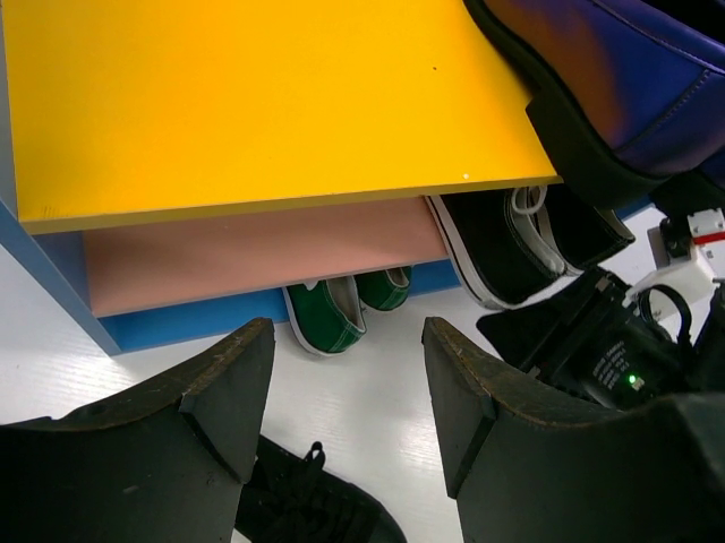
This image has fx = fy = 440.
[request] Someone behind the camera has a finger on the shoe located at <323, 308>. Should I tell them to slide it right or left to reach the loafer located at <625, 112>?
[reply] Right
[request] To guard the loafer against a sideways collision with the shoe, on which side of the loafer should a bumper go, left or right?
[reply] Left
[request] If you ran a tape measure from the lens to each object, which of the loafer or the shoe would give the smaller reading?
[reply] The loafer
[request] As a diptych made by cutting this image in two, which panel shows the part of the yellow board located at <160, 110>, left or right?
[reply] Left
